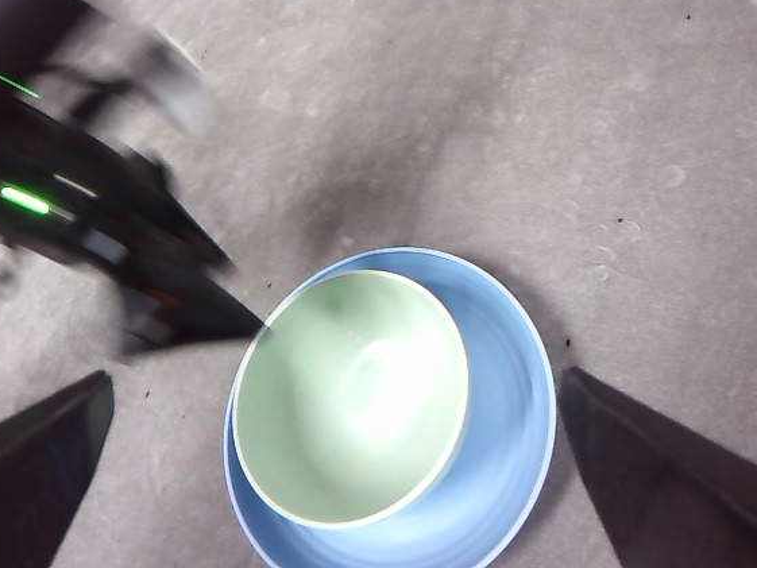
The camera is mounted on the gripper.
Moving the blue plate at x=464, y=521 toward the green bowl at x=350, y=405: up or down, as seen in the picture?

up

Should the gripper move right or left so that it ends up farther from the blue plate at x=464, y=521?

left

From the camera's view, to reach the blue plate at x=464, y=521, which way must the green bowl at x=350, y=405 travel horizontally?

right

